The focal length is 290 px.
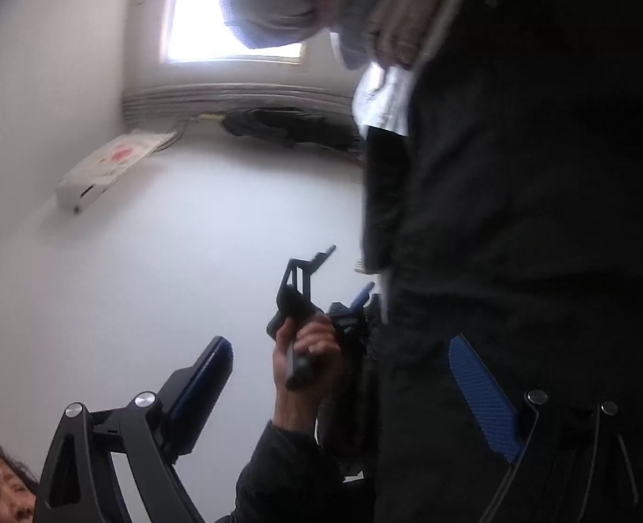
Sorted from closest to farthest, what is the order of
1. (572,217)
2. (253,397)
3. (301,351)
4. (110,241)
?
(572,217)
(301,351)
(253,397)
(110,241)

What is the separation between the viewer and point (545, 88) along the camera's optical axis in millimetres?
117

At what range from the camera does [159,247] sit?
1.28m

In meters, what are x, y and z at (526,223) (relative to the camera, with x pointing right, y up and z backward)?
(0.123, 0.023, -0.141)

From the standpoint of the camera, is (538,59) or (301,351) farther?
(301,351)

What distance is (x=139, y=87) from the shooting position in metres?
1.91

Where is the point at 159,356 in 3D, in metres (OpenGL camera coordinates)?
(-0.607, -0.349, -0.908)

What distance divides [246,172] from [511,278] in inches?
77.52

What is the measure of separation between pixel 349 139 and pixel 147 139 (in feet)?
5.26

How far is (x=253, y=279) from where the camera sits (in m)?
1.27

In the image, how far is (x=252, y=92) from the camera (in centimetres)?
198.3

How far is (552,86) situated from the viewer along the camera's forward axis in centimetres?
11.1

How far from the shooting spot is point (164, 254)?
125.4cm

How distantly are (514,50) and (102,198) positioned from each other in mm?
2059

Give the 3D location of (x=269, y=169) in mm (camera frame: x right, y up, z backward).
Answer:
(-381, 654, -1977)

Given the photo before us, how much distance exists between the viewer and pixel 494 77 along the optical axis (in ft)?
0.55

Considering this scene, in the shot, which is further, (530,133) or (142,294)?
(142,294)

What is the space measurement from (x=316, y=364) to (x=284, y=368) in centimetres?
4.8

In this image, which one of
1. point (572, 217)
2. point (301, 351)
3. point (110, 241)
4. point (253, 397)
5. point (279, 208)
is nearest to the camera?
point (572, 217)

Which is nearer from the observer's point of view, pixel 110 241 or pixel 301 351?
pixel 301 351

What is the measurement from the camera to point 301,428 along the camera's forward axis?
0.35m

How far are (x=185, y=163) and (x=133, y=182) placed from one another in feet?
1.39

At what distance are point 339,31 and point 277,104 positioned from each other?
5.811 feet
